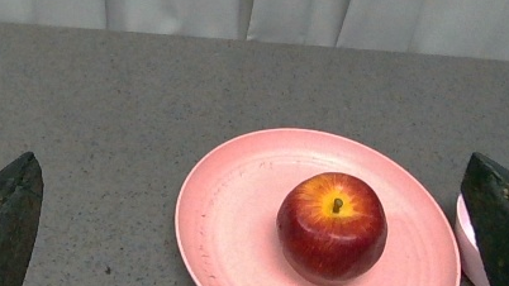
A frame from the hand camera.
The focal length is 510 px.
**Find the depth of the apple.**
0.358m

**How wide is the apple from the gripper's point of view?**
0.080m

